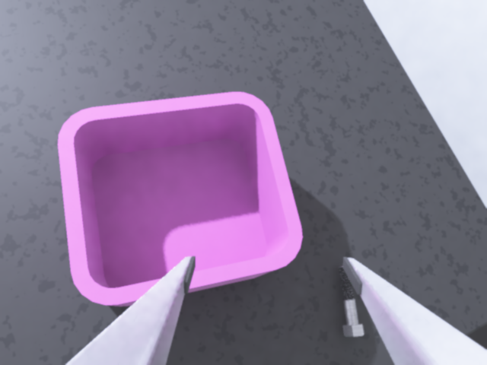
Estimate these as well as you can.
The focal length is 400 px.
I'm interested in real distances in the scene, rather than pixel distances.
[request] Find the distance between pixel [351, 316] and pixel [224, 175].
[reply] 127 mm
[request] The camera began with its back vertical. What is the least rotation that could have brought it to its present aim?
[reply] 70 degrees
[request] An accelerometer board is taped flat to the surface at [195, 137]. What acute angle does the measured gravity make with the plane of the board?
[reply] 0 degrees
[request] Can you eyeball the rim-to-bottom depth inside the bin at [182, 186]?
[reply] 52 mm
